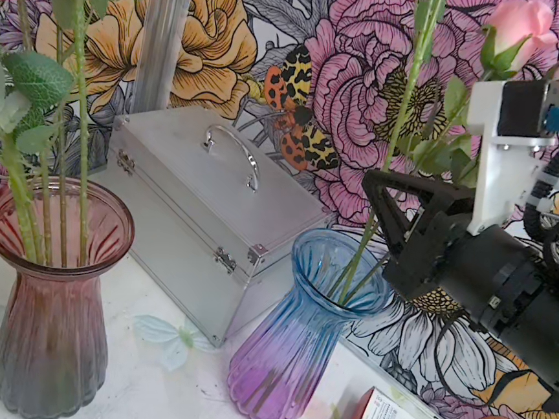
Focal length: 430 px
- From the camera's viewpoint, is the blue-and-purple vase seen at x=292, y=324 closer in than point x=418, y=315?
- yes
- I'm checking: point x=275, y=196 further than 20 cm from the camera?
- yes
